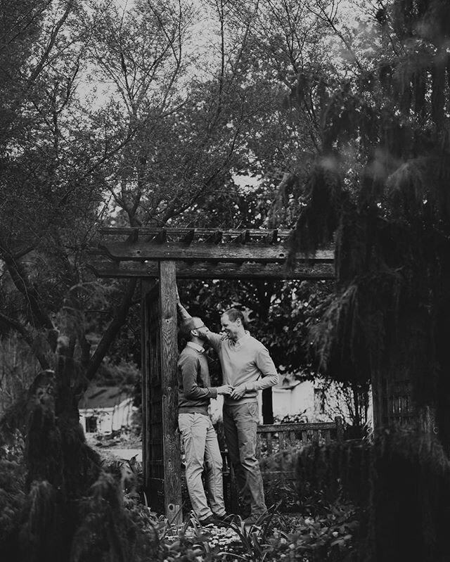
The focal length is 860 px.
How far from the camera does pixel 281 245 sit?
10258mm

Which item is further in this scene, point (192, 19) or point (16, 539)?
point (192, 19)

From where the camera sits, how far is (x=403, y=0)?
14.3 ft

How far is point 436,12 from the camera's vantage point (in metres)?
4.14

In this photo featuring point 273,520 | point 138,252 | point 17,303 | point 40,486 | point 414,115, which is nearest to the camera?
point 40,486

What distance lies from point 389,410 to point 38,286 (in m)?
5.01

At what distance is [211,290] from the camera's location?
14695 millimetres

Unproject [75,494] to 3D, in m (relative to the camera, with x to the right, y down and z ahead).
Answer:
(-0.68, 0.97, 3.91)

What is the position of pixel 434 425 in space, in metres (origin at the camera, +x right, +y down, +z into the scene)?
(0.98, 0.68, 4.05)

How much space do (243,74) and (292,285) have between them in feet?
12.5

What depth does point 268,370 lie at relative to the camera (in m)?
8.30

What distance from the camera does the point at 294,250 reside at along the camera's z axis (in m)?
4.19

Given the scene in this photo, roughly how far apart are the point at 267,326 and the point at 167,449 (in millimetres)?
5948

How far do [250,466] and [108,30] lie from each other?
7.00 metres

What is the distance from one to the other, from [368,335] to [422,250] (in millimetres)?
554

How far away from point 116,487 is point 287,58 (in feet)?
31.4

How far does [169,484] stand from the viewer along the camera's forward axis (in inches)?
358

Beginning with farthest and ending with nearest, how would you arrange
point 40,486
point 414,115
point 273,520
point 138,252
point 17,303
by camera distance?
point 17,303, point 138,252, point 273,520, point 414,115, point 40,486

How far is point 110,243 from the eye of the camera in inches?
386

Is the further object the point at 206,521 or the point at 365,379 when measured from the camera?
the point at 206,521

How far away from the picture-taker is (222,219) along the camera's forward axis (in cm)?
1448

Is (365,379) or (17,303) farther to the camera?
(17,303)

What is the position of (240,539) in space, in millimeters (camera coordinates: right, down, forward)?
(116, 1897, 6355)
